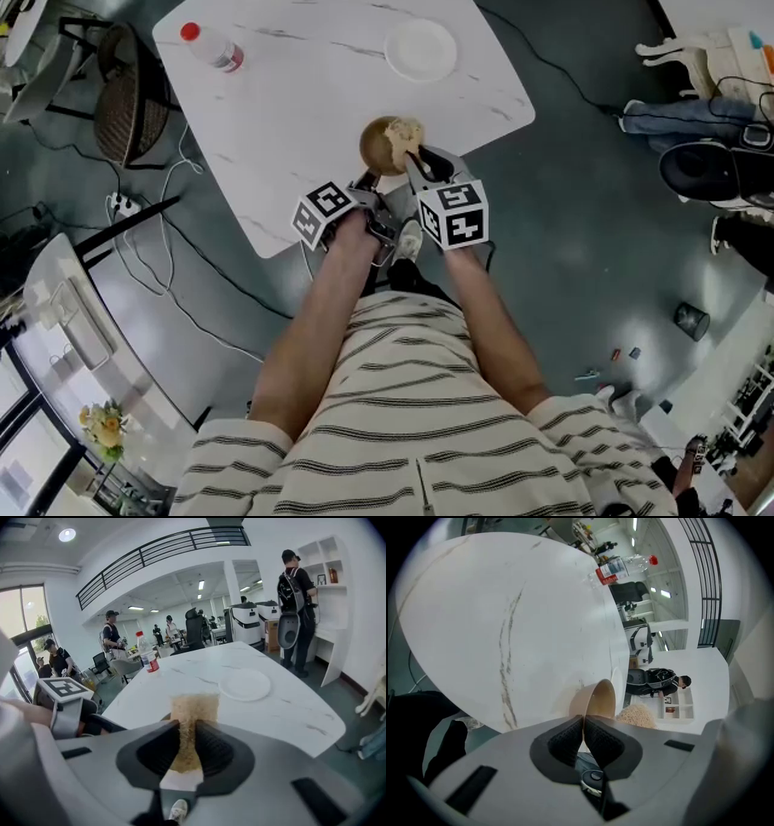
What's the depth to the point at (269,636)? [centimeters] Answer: 169 cm
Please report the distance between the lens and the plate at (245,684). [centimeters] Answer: 29 cm
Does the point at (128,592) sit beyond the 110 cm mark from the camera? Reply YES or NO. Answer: YES
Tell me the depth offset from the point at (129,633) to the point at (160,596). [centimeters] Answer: -116 cm
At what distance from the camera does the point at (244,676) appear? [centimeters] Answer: 32 cm
